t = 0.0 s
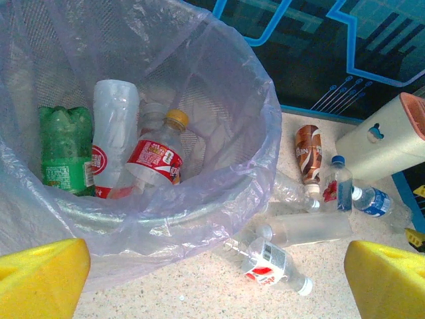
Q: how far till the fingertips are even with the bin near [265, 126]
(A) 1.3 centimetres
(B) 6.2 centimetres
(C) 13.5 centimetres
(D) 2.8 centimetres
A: (C)
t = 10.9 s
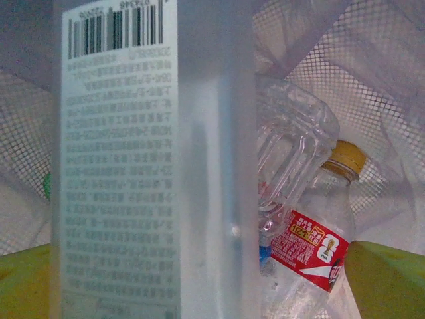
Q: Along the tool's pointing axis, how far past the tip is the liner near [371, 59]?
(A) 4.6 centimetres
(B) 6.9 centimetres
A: (B)
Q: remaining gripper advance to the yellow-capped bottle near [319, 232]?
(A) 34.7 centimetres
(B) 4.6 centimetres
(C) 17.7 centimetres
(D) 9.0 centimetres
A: (B)
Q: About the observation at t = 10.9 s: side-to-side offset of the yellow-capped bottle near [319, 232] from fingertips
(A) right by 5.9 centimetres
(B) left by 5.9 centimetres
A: (A)
